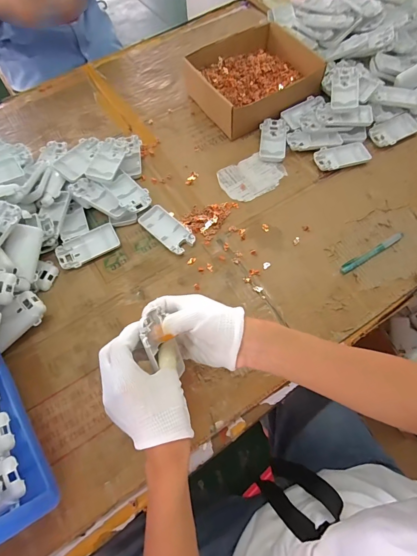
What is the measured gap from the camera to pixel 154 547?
0.305 metres

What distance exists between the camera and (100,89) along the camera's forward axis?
2.193 ft

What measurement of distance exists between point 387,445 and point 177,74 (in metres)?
0.813

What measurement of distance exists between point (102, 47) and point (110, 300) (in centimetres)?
76.4

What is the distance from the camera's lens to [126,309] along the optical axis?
48.0cm

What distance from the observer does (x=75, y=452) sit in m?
0.406

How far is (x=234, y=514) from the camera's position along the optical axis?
47.9 centimetres

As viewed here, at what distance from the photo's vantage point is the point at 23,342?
46.1cm

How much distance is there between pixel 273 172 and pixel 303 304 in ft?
0.802

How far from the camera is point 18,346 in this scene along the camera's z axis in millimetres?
457

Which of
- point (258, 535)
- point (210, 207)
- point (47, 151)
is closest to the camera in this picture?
point (258, 535)

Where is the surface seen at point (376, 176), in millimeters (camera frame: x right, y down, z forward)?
(292, -176, 564)

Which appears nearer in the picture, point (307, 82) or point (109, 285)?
point (109, 285)

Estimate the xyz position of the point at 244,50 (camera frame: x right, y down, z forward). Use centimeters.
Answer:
(7.2, -45.7, 65.7)

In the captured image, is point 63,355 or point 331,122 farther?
point 331,122

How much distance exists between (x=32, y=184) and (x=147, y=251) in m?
0.201

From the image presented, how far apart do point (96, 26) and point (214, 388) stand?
3.166ft

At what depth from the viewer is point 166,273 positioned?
49.9 cm

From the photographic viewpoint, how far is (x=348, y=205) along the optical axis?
1.774 feet

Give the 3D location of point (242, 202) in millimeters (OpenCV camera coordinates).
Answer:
(57, -126, 548)

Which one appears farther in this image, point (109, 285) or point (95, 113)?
point (95, 113)

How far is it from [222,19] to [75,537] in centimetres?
99.6

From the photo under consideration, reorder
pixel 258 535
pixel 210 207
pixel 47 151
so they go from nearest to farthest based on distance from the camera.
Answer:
pixel 258 535 → pixel 210 207 → pixel 47 151
